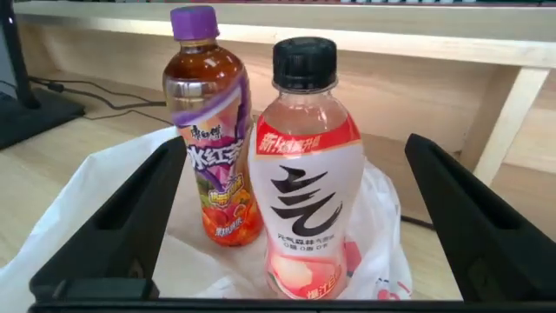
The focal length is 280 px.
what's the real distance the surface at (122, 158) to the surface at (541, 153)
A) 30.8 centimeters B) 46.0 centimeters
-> B)
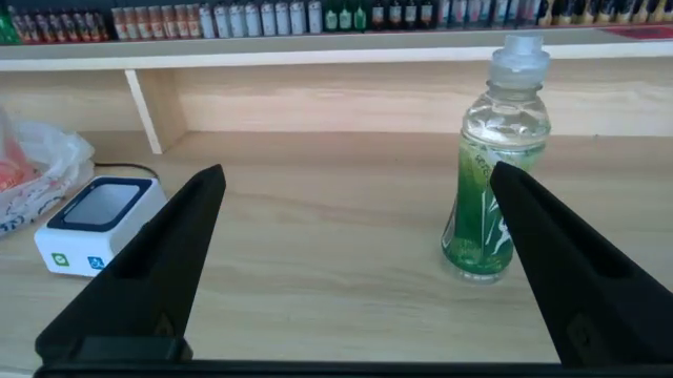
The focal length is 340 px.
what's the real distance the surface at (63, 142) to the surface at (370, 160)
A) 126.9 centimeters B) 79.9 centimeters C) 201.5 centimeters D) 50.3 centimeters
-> D)
